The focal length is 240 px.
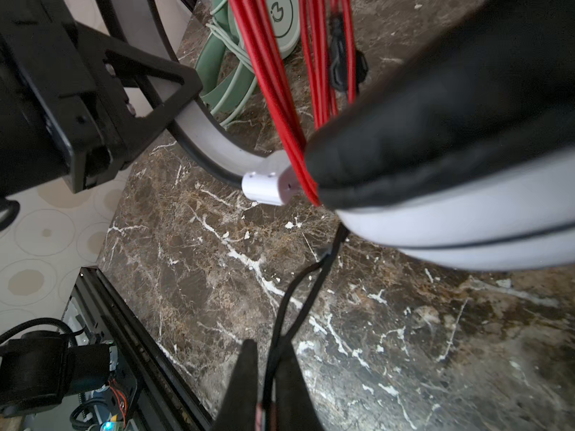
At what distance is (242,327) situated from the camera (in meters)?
0.274

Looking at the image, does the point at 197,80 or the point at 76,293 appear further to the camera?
the point at 76,293

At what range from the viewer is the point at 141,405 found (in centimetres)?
32.9

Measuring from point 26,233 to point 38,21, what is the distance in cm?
62.6

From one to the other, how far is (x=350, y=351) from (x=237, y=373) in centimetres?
16.6

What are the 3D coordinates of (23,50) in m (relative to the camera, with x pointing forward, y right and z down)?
(0.084, -0.102, -0.060)

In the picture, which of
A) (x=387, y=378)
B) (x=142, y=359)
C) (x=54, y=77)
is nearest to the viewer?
(x=54, y=77)

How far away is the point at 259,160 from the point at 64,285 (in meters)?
0.699

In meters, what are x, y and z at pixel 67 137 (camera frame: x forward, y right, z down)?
(0.090, -0.089, -0.030)

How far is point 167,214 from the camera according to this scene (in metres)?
0.423

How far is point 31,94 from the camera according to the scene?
3.85 inches

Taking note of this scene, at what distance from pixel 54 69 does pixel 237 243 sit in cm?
24.1

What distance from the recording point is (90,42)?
0.114m

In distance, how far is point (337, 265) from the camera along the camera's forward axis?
0.773 ft

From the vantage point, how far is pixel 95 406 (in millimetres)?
392

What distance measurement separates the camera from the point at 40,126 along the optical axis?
10.2cm

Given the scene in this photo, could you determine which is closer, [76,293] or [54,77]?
[54,77]
